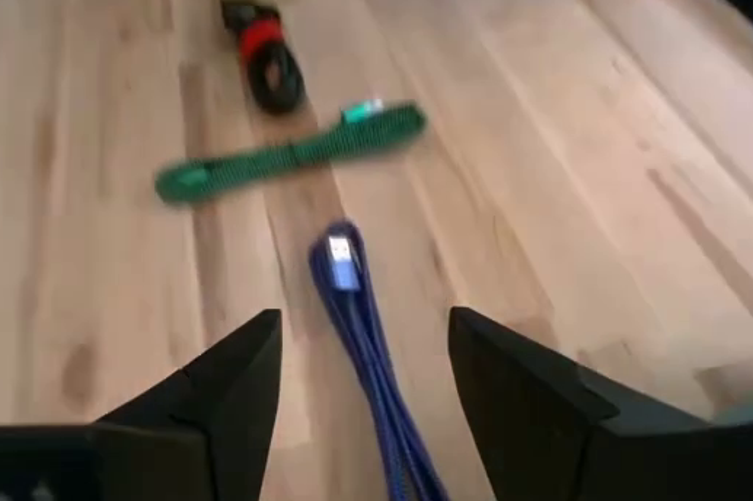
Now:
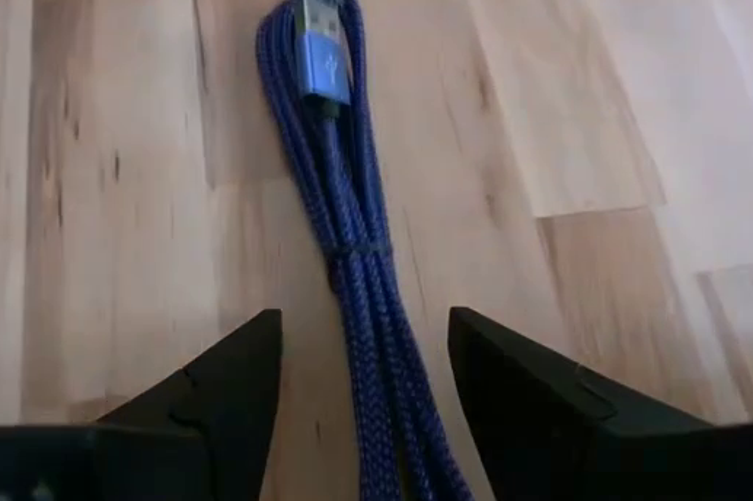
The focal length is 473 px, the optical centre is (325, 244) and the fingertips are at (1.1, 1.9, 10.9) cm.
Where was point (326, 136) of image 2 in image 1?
[349, 308]
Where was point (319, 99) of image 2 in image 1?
[344, 293]
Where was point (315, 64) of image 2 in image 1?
[340, 276]
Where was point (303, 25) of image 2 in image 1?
[330, 253]
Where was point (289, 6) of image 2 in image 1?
[324, 244]
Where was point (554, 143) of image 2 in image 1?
[480, 286]
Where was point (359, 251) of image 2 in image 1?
[371, 363]
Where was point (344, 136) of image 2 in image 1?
[359, 306]
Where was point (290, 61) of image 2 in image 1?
[326, 271]
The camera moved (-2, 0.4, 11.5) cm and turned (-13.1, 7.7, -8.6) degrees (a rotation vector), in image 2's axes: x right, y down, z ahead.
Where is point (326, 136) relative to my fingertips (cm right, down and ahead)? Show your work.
Same point in image 1: (349, 308)
Lens distortion: small
Without the rotation = (349, 308) rotated by (13.1, -7.7, 8.6) degrees = (284, 198)
Shift in y = 198 - 136 = 62 px
Pixels from centre = 198 - 244 = -46 px
Depth = (focal length * move down - pixels from centre * move ahead) / shift = (473 * 0.4 - (-46) * 11.5) / 62 = (189.2 - (-529)) / 62 = 718.2 / 62 = 11.6 cm
Right of the camera = (x - centre x) * depth / focal length = (326 - 325) * 11.6 / 473 = 0.0 cm
Down from the camera = (y - centre y) * depth / focal length = (136 - 244) * 11.6 / 473 = -2.6 cm
Offset = (right, down, depth) - fingertips = (0.0, -2.6, 11.6) - (1.1, 1.9, 10.9) = (-1.1, -4.5, 0.7) cm
Between the fingers? no
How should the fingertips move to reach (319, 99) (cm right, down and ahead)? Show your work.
Same point in image 1: (344, 293)
Lens distortion: small
Without the rotation = (344, 293) rotated by (13.1, -7.7, 8.6) degrees = (281, 182)
Shift in y = 182 - 99 = 83 px
Pixels from centre = 182 - 244 = -62 px
Depth = (focal length * move down - pixels from centre * move ahead) / shift = (473 * 0.4 - (-62) * 11.5) / 83 = (189.2 - (-713)) / 83 = 902.2 / 83 = 10.9 cm
Right of the camera = (x - centre x) * depth / focal length = (319 - 325) * 10.9 / 473 = -0.1 cm
Down from the camera = (y - centre y) * depth / focal length = (99 - 244) * 10.9 / 473 = -3.3 cm
Offset = (right, down, depth) - fingertips = (-0.1, -3.3, 10.9) - (1.1, 1.9, 10.9) = (-1.2, -5.2, 0.0) cm
Between the fingers? no
